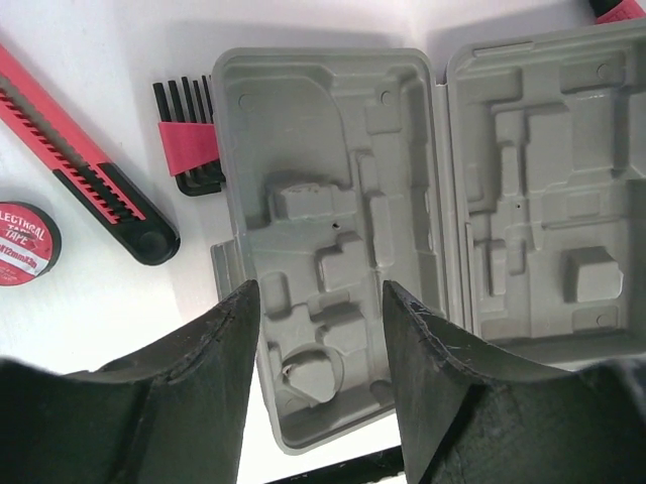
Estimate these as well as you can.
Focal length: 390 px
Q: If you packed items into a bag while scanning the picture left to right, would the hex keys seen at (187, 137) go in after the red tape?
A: yes
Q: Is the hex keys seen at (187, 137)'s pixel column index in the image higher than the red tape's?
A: yes
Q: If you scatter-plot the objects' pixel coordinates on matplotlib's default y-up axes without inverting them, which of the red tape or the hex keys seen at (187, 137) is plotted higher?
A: the red tape
